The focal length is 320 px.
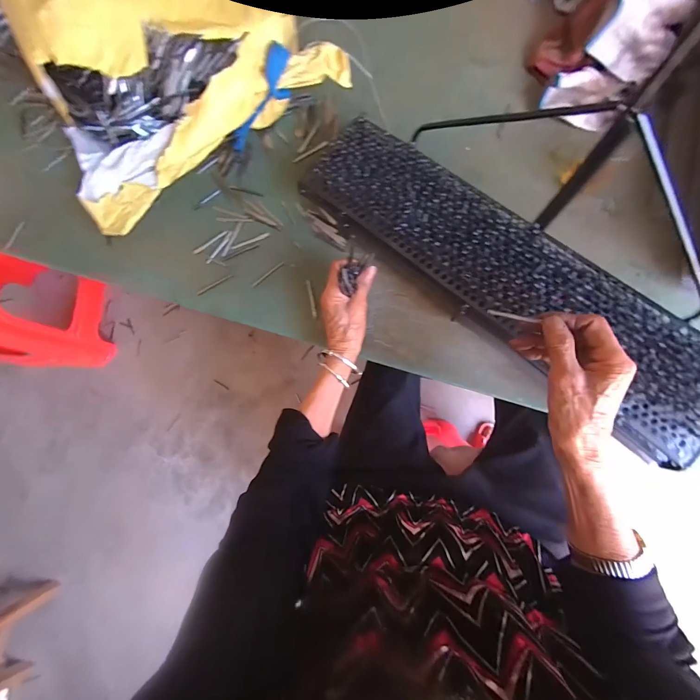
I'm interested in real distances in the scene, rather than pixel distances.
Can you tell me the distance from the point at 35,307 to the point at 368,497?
149.7cm

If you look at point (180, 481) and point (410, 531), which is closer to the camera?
point (410, 531)

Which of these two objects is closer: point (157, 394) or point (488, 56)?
point (488, 56)

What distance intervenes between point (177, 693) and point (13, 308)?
1524mm

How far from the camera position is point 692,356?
1.167ft

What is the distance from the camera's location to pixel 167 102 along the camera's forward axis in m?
0.481

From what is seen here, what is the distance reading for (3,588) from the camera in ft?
3.419

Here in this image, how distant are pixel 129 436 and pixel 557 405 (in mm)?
1270

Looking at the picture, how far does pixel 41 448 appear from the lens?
1155 mm

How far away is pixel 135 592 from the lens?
3.448ft

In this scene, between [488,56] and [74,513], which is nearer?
[488,56]

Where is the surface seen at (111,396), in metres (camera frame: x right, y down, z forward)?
(-0.870, 0.169, 1.154)

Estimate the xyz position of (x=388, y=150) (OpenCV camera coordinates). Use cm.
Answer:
(5.5, -28.2, 44.6)

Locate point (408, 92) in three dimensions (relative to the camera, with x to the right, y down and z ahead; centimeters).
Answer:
(10.5, -46.6, 57.0)

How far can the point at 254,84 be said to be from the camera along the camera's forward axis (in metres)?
0.458

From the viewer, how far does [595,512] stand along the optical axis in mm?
290

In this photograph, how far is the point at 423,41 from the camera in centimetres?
59.6

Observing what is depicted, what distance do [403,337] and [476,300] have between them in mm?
119

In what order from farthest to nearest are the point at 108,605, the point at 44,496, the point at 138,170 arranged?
the point at 44,496 > the point at 108,605 > the point at 138,170

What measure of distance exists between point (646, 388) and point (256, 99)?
638mm

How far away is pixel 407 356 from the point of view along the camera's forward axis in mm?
475

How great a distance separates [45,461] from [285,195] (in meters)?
1.366

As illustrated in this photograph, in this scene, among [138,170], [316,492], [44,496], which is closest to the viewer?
[316,492]
